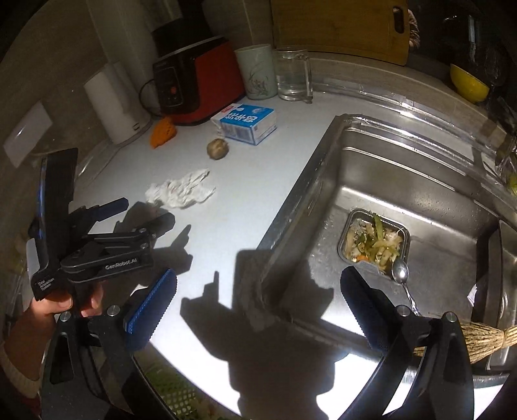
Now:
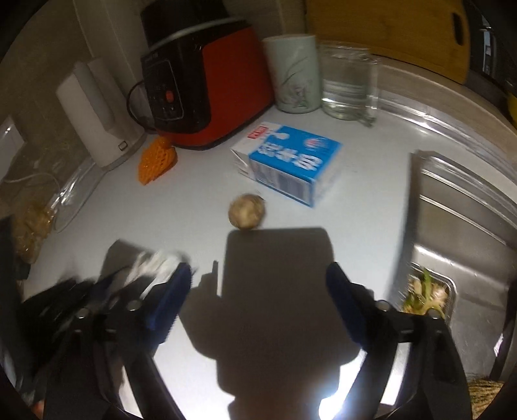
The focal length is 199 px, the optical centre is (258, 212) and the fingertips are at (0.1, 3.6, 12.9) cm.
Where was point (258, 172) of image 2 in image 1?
[225, 130]
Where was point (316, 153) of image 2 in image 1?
[256, 115]
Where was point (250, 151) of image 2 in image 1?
[221, 118]
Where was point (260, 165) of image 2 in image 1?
[226, 125]
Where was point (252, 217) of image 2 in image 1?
[219, 148]
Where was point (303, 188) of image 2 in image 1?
[248, 133]
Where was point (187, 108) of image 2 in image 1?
[185, 97]
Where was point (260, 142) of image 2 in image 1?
[227, 113]
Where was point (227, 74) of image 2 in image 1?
[211, 75]
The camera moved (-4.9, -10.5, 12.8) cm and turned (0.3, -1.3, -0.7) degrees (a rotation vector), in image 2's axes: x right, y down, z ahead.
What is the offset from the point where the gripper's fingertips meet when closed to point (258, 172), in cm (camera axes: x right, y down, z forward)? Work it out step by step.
Same point in image 1: (225, 130)
Lens distortion: too large to triangulate
Estimated depth ≈ 21.0 cm
Right of the camera = (x - centre x) · depth / focal length = (258 - 258) · 21.0 / 199 = 0.0 cm
Down from the camera = (y - centre y) · depth / focal length = (172 - 212) · 21.0 / 199 = -4.2 cm
From the fingertips = (right, down, depth) - fingertips = (0.0, -4.2, 21.0) - (0.1, 3.6, 12.9) = (-0.1, -7.8, 8.1) cm
Between the fingers? no
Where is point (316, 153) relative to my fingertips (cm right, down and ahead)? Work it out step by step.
Same point in image 1: (256, 115)
Lens distortion: too large to triangulate
Estimated depth ≈ 17.7 cm
Right of the camera ≈ 5.5 cm
Down from the camera ≈ -5.5 cm
From the fingertips = (right, down, depth) - fingertips = (5.5, -5.5, 17.7) - (0.1, 3.6, 12.9) = (5.4, -9.1, 4.8) cm
Between the fingers? no
